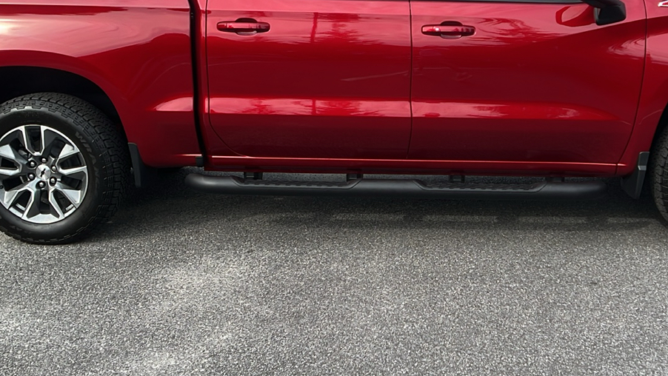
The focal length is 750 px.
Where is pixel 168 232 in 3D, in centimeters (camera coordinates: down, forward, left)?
(26, 438, 96)

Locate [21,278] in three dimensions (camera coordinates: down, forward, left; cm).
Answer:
(44, 375, 153)

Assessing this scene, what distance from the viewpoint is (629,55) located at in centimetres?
371

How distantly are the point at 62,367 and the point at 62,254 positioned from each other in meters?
1.29

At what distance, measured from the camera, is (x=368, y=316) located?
3.26 metres

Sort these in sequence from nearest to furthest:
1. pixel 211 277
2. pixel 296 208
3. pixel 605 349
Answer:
pixel 605 349, pixel 211 277, pixel 296 208

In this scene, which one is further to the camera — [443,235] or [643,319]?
[443,235]

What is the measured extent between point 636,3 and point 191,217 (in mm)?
2833

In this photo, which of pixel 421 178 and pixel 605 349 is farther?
pixel 421 178

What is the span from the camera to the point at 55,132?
13.2 ft

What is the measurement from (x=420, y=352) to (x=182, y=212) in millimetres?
2290

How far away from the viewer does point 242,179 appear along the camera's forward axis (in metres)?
4.13

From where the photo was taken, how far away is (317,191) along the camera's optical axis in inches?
156

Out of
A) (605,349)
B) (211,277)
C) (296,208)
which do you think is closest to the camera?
(605,349)

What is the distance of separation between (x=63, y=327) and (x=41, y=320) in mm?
137

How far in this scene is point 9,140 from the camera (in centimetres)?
405

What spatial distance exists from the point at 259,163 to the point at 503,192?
4.35ft

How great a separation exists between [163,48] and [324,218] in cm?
143

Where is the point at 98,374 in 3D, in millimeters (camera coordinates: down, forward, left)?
(690, 2850, 876)

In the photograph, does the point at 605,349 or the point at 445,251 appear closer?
the point at 605,349

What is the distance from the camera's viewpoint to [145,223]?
4.55 meters

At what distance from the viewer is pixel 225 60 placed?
3.84m

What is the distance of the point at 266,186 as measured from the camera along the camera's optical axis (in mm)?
4048
